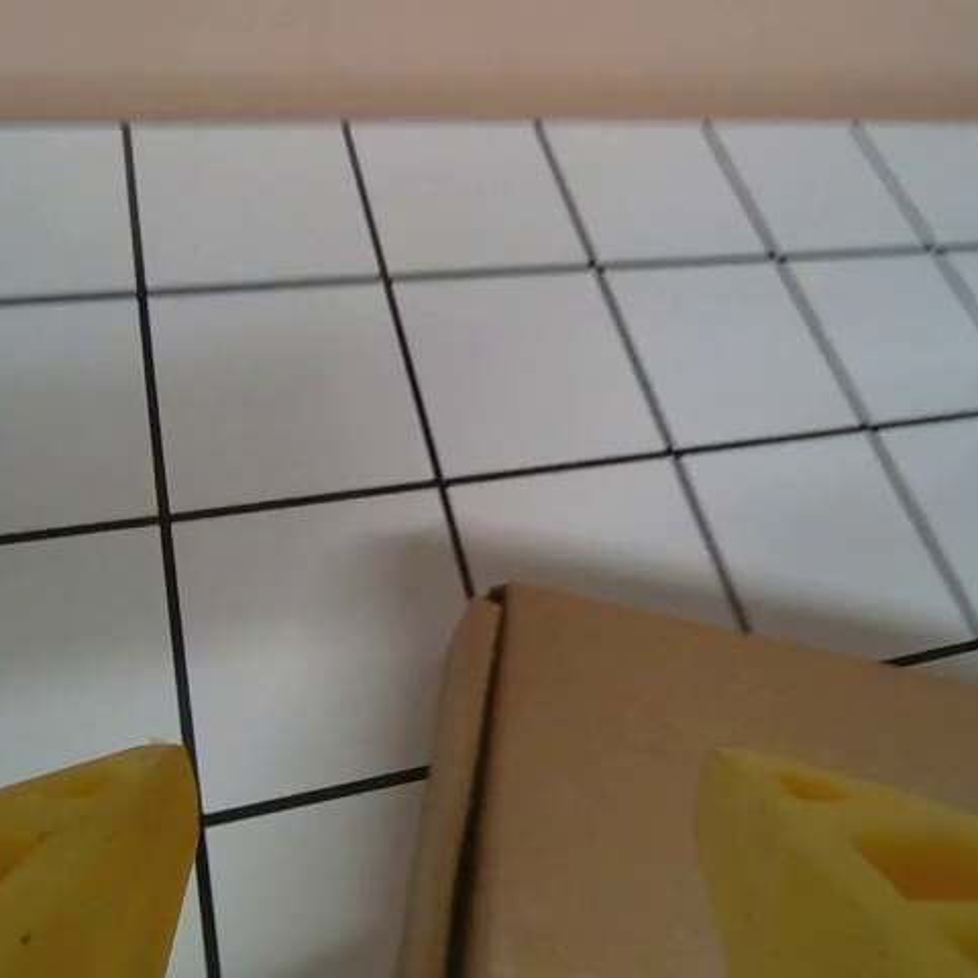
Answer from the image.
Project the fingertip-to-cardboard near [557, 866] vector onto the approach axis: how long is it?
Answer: 6.5 centimetres
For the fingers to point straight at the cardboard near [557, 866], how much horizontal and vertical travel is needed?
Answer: 2.8 centimetres to the right / 9.4 centimetres down
